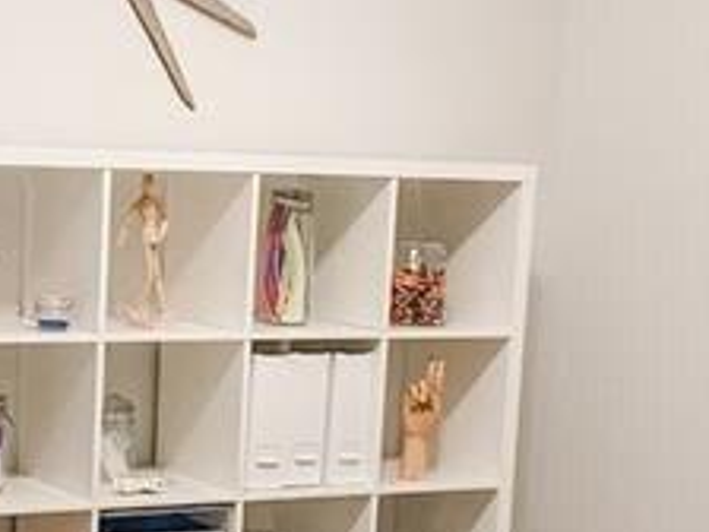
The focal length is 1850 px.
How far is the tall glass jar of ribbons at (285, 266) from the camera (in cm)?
403.1
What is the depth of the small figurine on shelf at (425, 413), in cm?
430.9
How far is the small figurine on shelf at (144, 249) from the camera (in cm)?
398.2
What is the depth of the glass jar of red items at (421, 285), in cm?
421.5
